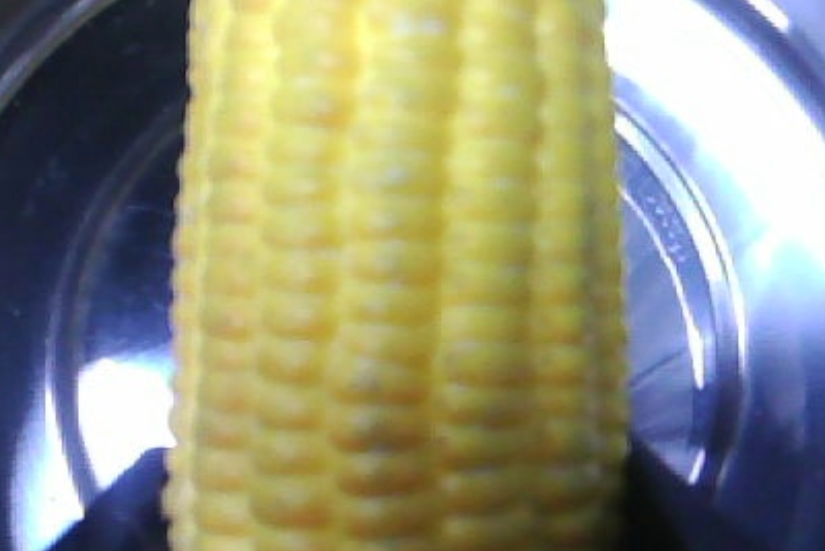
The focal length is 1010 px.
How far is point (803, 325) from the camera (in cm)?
18.8
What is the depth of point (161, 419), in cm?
19.8
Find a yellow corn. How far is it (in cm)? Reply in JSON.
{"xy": [397, 283], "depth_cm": 8.2}
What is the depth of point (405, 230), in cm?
8.3
